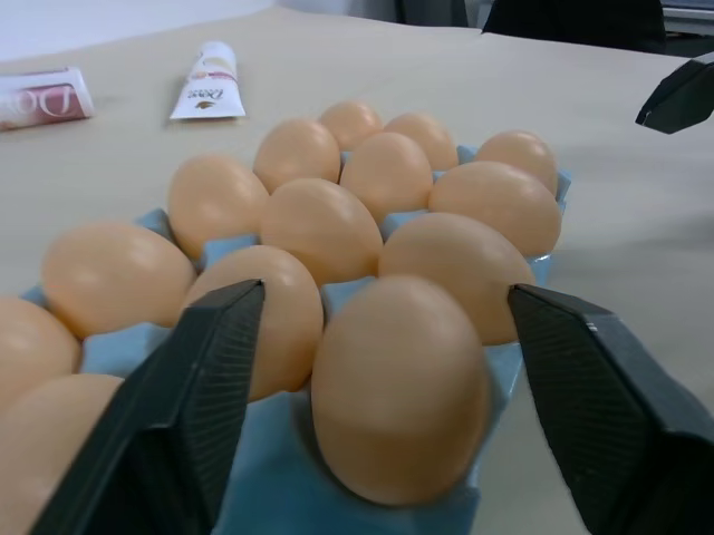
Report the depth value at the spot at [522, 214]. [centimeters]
Its depth is about 15.7 centimeters.
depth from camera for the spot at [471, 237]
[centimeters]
Roughly 12.3 centimeters.
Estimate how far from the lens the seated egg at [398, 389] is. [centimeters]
Approximately 8.7 centimeters.
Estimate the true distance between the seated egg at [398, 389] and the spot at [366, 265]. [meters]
roughly 0.061 meters
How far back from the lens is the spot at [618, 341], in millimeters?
I'd estimate 69 millimeters.
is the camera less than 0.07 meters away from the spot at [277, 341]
no
